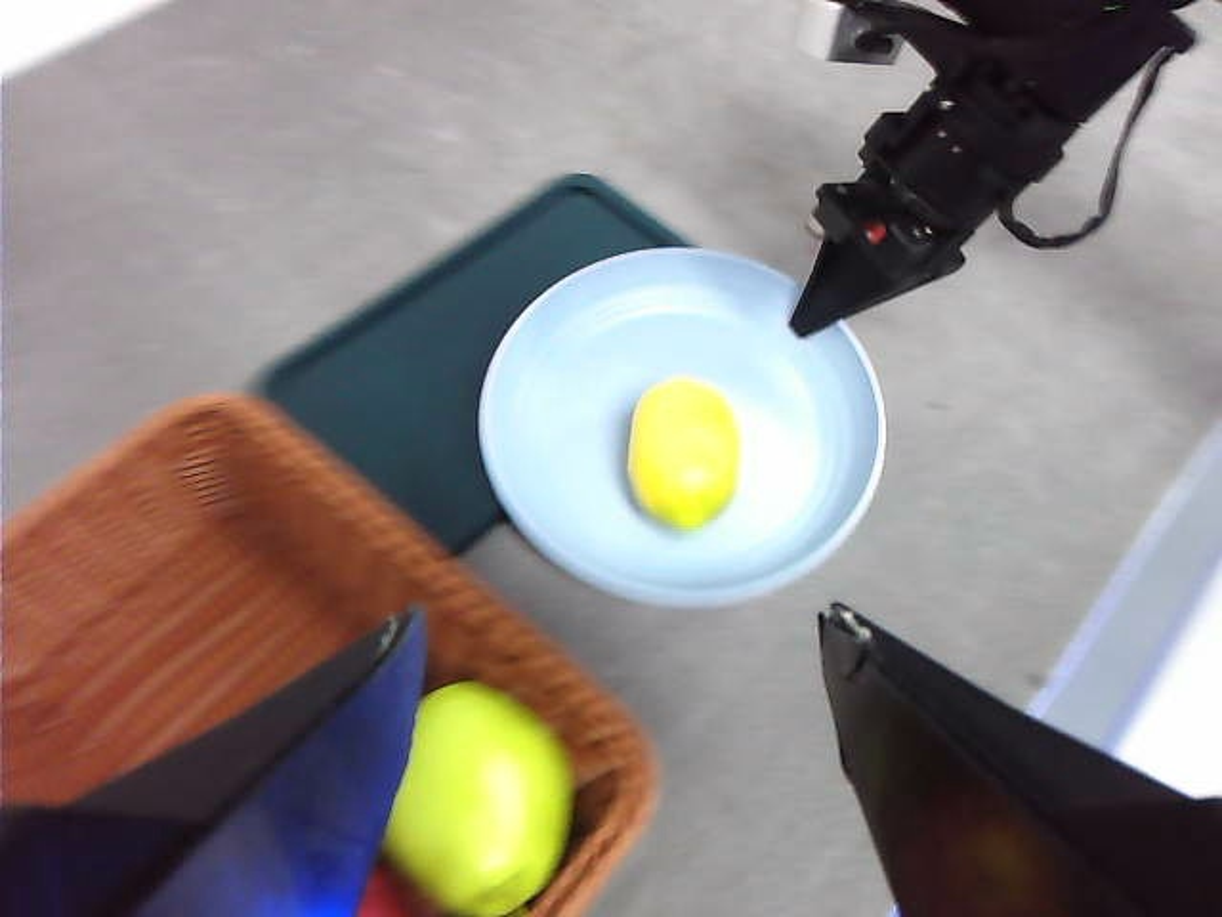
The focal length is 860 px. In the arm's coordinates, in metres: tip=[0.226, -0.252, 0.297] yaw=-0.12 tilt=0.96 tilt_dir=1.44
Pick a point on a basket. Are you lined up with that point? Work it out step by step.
Basket: pixel (170, 556)
Spot straight below the gripper: (622, 905)
Offset right in the picture ≈ -0.224 m
Offset up in the picture ≈ 0.154 m
Picture right, in the arm's axes = (cos(yaw), sin(yaw)) = (cos(-0.12), sin(-0.12)) = (0.993, -0.120)
Picture up, in the arm's axes = (-sin(yaw), cos(yaw)) = (0.120, 0.993)
Move = offset right × picture right + offset up × picture up = -0.224 × (0.993, -0.120) + 0.154 × (0.120, 0.993) = (-0.204, 0.180) m
New position = tip + move = (0.226, -0.252) + (-0.204, 0.180) = (0.022, -0.072) m
Distance to move = √((-0.204)² + 0.180²) = 0.272 m
Lined up (within 0.02 m)? 0.272 ≥ 0.02, so no
